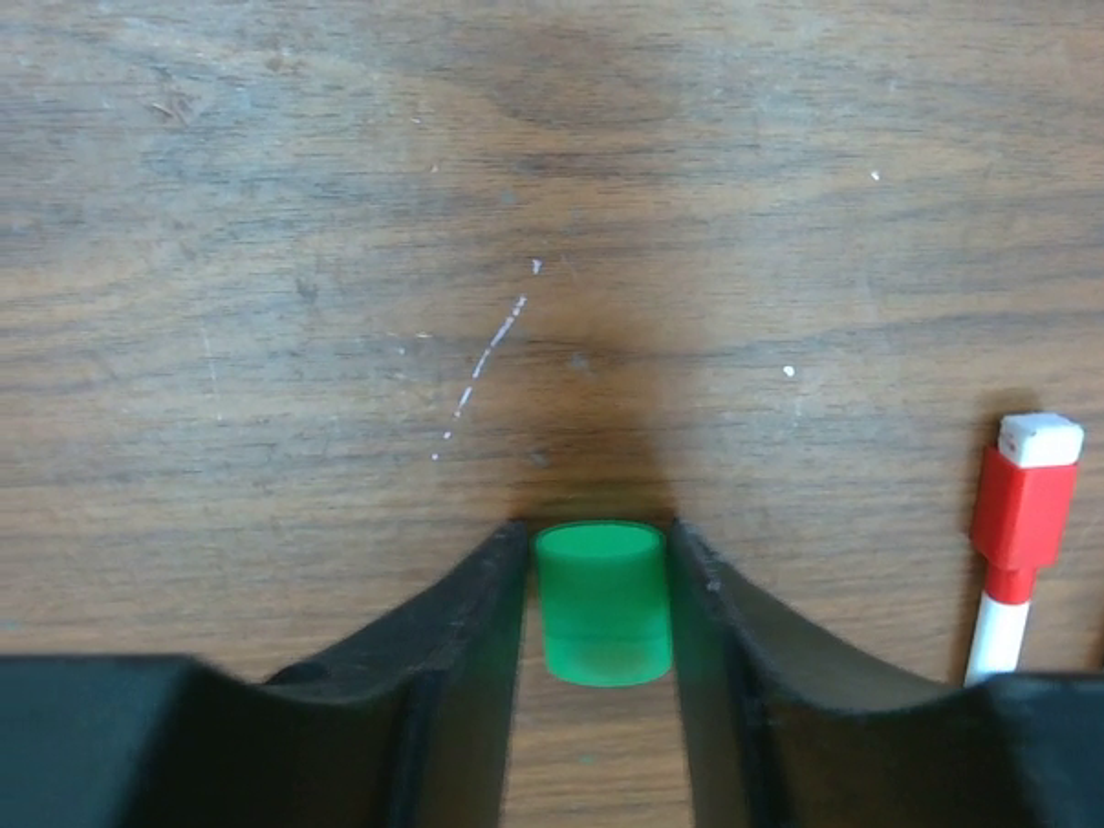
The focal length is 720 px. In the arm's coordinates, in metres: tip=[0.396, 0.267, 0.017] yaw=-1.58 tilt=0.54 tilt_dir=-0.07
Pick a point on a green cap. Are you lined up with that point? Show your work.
Green cap: at (599, 568)
Where the gripper would land: (593, 537)
Error right in the picture ~ 0.000 m
Error up in the picture ~ -0.001 m
Picture right, in the arm's axes = (cos(yaw), sin(yaw)) = (cos(-1.58), sin(-1.58)) = (-0.009, -1.000)
Picture up, in the arm's axes = (-sin(yaw), cos(yaw)) = (1.000, -0.009)
Move = error right * picture right + error up * picture up = 0.000 * (-0.009, -1.000) + (-0.001) * (1.000, -0.009) = (-0.001, 0.000) m
Goal = tip + move = (0.396, 0.267) + (-0.001, 0.000) = (0.395, 0.267) m
Distance to move = sqrt((-0.001)**2 + 0.000**2) = 0.001 m
Lined up (within 0.02 m)? 0.001 < 0.02, so yes
